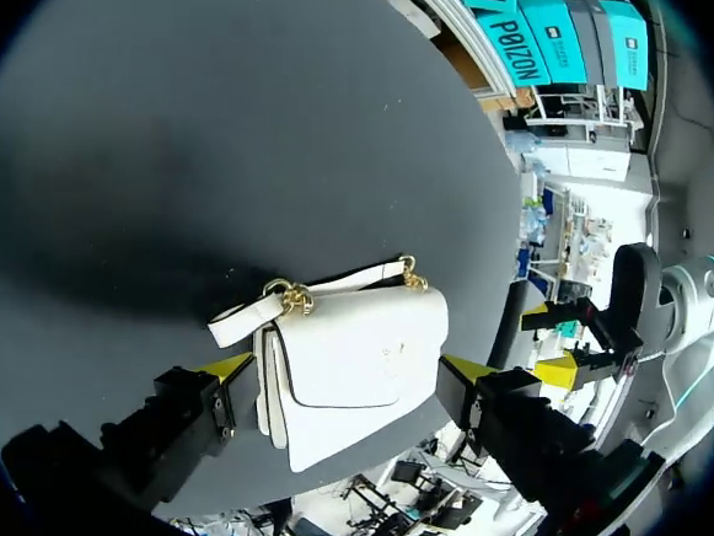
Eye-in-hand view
Depth-wise, of the surface at (220,339) and the surface at (374,444), the nearer is the surface at (220,339).
The scene depth at the surface at (296,438) is 15.8cm.
The surface at (361,214) has a depth from the camera of 24.2cm.
Seen from the camera, the surface at (138,339) lies at a depth of 12.5cm.
The estimated distance from the surface at (374,444) to the surface at (361,214) is 33.2cm.
